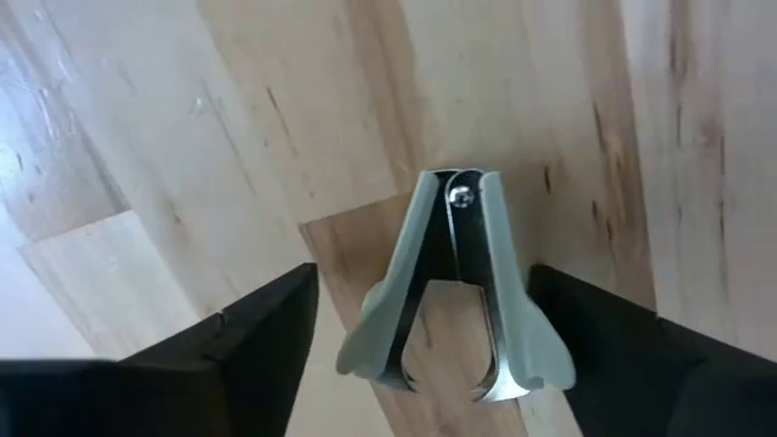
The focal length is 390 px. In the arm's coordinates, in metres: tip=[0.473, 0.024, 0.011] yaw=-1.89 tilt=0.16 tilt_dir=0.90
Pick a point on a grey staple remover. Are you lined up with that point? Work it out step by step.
Grey staple remover: at (471, 249)
Where the gripper would land: (428, 290)
Offset right in the image ~ 0.010 m
Offset up in the image ~ 0.020 m
Image right, in the arm's axes = (cos(yaw), sin(yaw)) = (cos(-1.89), sin(-1.89)) = (-0.314, -0.949)
Image up, in the arm's axes = (-sin(yaw), cos(yaw)) = (0.949, -0.314)
Move = offset right * image right + offset up * image up = 0.010 * (-0.314, -0.949) + 0.020 * (0.949, -0.314) = (0.016, -0.016) m
Target = tip + move = (0.473, 0.024) + (0.016, -0.016) = (0.489, 0.008) m
Distance to move = sqrt(0.016**2 + (-0.016)**2) = 0.023 m
Lined up (within 0.02 m)? 0.023 >= 0.02, so no
